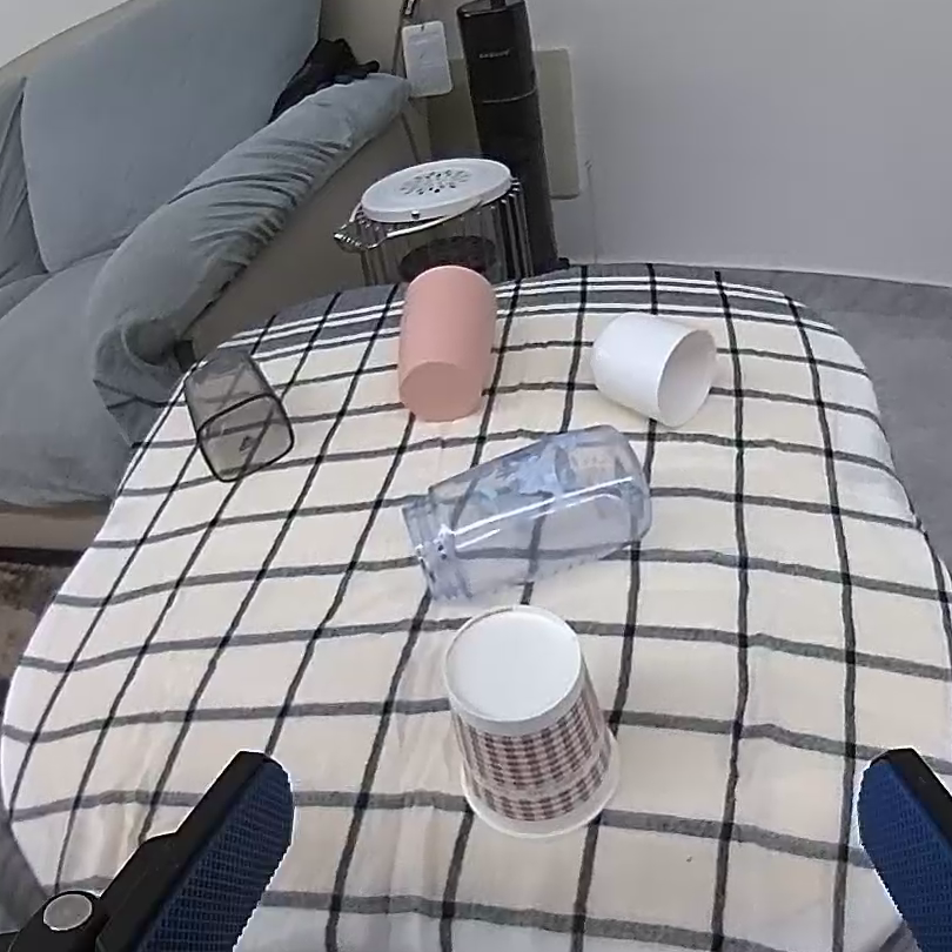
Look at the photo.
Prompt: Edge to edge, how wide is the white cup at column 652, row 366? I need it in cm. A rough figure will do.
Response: 9cm

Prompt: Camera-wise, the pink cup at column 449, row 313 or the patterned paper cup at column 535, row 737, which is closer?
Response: the patterned paper cup

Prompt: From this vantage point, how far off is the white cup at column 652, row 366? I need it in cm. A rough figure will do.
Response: 45cm

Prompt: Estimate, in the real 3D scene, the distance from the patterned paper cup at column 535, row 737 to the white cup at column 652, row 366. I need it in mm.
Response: 275mm

